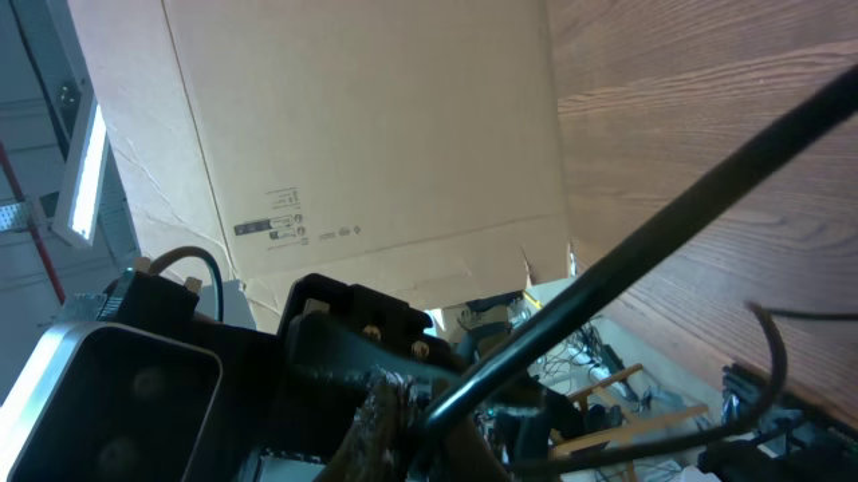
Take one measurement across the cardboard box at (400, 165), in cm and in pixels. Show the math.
Actual size: about 81.1 cm
Edge pixels: (118, 165), (559, 165)
Size in pixels = 559 - 118 = 441 px
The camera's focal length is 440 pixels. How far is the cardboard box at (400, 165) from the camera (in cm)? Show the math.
Depth = focal length * actual size / size in pixels = 440 * 81.1 / 441 = 80.9 cm
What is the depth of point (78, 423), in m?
0.106
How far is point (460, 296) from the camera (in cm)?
90.0
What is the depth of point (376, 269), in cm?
85.3
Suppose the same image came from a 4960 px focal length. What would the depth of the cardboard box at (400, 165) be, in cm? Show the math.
Depth = focal length * actual size / size in pixels = 4960 * 81.1 / 441 = 912.1 cm
